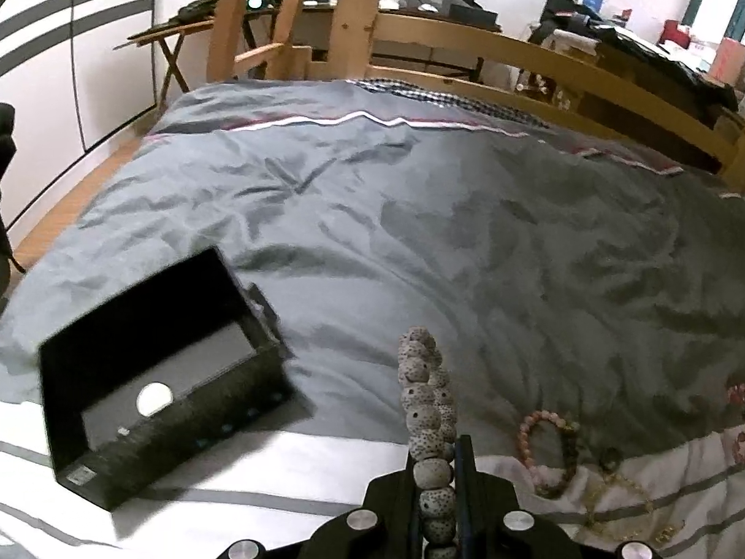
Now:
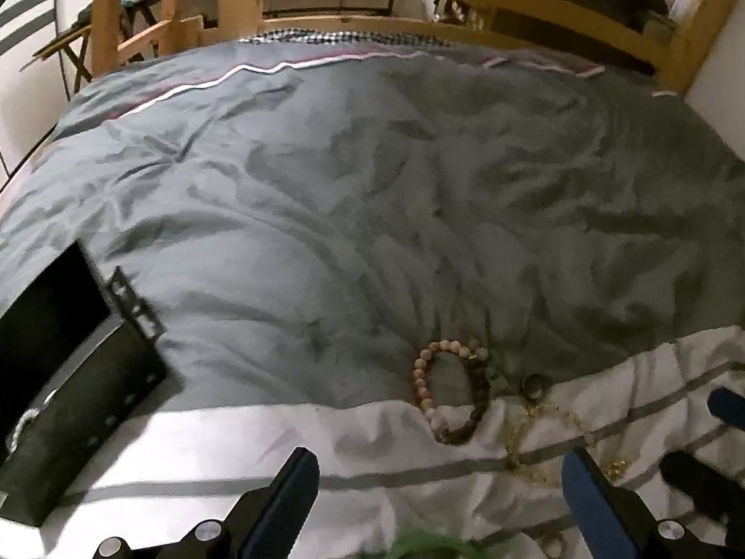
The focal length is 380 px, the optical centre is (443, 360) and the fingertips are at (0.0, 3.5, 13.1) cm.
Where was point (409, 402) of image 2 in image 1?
[517, 459]
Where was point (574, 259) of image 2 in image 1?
[650, 352]
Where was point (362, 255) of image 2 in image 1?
[482, 326]
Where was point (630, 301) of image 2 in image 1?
[691, 393]
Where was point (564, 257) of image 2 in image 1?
[642, 349]
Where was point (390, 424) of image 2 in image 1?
[503, 475]
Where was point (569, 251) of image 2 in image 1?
[646, 344]
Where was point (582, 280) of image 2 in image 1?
[655, 371]
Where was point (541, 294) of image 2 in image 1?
[623, 381]
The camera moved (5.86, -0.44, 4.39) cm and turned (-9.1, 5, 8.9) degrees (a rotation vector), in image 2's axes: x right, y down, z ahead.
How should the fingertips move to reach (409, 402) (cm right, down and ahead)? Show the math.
In image 1: (517, 459)
Lens distortion: small
Without the rotation = (517, 459) rotated by (9.1, -5, -8.9) degrees = (491, 386)
Parallax in x = 491 - 409 = 82 px
Pixels from centre = 491 - 443 = 48 px
Depth = (focal length × move right - pixels from centre × move ahead) / parallax = (380 × 5.86 - 48 × 4.39) / 82 = (2226.8 - 210.72) / 82 = 2016.08 / 82 = 24.6 cm
Right of the camera = (x - centre x) × depth / focal length = (409 - 443) × 24.6 / 380 = -2.2 cm
Down from the camera = (y - centre y) × depth / focal length = (402 - 360) × 24.6 / 380 = 2.7 cm
From the fingertips = (right, down, depth) - fingertips = (-2.2, 2.7, 24.6) - (0.0, 3.5, 13.1) = (-2.2, -0.8, 11.5) cm
Between the fingers? no
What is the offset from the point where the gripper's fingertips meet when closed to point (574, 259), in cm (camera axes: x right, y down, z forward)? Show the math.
In image 1: (650, 352)
Lens distortion: too large to triangulate
Depth by eye ≈ 32.3 cm
Right of the camera ≈ 11.9 cm
Down from the camera ≈ -9.2 cm
From the fingertips = (right, down, depth) - fingertips = (11.9, -9.2, 32.3) - (0.0, 3.5, 13.1) = (11.9, -12.7, 19.2) cm
Between the fingers? no
